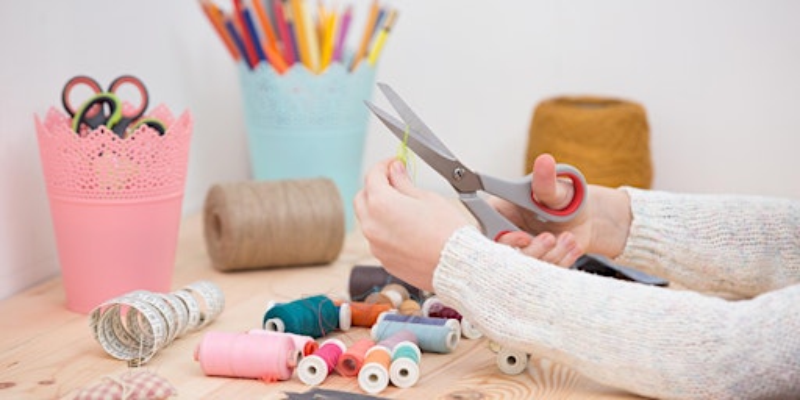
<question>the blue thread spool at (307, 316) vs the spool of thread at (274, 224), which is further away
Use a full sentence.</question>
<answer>Of the pair the blue thread spool at (307, 316) and the spool of thread at (274, 224), the one farther out is the spool of thread.</answer>
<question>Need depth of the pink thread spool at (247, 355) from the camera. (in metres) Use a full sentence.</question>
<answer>Relative to the camera, the pink thread spool at (247, 355) sits at a depth of 1.07 m.</answer>
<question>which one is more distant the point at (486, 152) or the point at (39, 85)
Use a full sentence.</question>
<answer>Of the point at (486, 152) and the point at (39, 85), the more remote from the camera is the point at (486, 152).</answer>
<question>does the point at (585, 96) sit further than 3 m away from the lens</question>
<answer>no</answer>
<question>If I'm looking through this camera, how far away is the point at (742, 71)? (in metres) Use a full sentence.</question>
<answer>The depth of the point at (742, 71) is 1.54 m.</answer>
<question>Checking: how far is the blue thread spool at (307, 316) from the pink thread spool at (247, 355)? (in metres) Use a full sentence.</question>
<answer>The 3D distance between the blue thread spool at (307, 316) and the pink thread spool at (247, 355) comes to 0.09 m.</answer>
